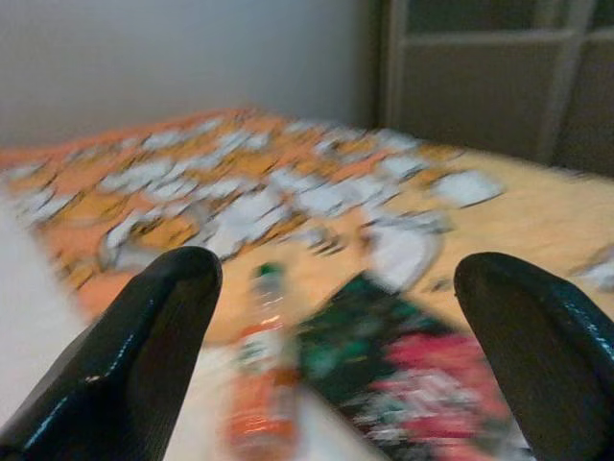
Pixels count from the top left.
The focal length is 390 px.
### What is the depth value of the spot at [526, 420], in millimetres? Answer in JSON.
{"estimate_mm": 77}

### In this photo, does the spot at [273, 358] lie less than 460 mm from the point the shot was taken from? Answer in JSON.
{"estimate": true}

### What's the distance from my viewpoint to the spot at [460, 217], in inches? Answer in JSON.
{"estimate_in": 22.6}

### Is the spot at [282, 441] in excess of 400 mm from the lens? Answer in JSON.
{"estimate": false}

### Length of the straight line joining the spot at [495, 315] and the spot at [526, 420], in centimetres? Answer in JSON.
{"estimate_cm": 2.1}

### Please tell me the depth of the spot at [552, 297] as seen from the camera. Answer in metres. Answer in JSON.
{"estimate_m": 0.071}

